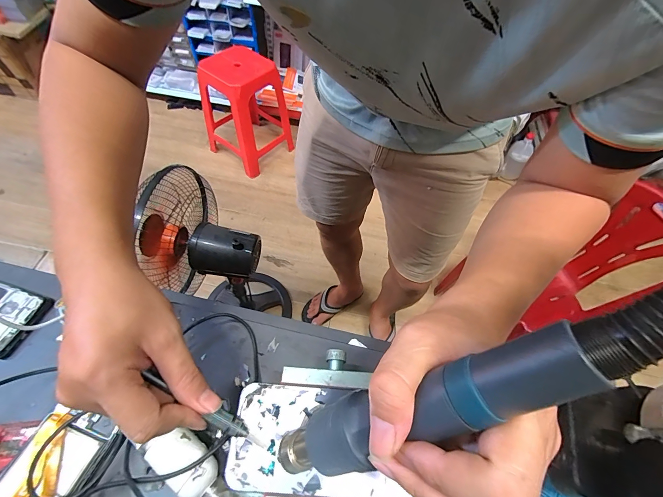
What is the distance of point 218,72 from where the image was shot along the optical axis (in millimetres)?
1193

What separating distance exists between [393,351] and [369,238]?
1.205m

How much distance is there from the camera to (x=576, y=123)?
0.262 metres

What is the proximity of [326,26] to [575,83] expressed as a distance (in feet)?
0.651

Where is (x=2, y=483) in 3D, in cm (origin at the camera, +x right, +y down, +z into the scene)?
(-28.6, 20.4, 26.6)

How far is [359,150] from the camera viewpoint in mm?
555

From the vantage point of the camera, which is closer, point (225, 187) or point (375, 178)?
point (375, 178)

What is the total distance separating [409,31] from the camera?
0.804ft

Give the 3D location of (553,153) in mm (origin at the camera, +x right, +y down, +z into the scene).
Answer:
(218, -93, 300)

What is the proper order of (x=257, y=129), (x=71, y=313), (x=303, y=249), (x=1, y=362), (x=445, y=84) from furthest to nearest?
(x=257, y=129) → (x=303, y=249) → (x=1, y=362) → (x=445, y=84) → (x=71, y=313)

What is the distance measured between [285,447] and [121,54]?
0.386 metres

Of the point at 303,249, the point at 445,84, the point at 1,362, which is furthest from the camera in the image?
the point at 303,249

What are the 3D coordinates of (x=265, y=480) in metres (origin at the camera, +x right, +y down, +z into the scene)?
(-0.051, 0.180, 0.237)

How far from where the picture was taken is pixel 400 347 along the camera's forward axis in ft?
0.531

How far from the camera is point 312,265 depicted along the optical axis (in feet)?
4.212

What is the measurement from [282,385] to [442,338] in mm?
165

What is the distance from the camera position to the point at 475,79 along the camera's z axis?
0.266 metres

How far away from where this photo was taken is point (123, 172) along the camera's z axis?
285 millimetres

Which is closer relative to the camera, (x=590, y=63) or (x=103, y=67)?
(x=590, y=63)

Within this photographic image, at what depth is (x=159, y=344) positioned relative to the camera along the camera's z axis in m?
0.218

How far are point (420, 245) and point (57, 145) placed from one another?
571 mm

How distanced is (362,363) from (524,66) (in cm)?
32.5

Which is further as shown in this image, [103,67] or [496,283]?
[103,67]
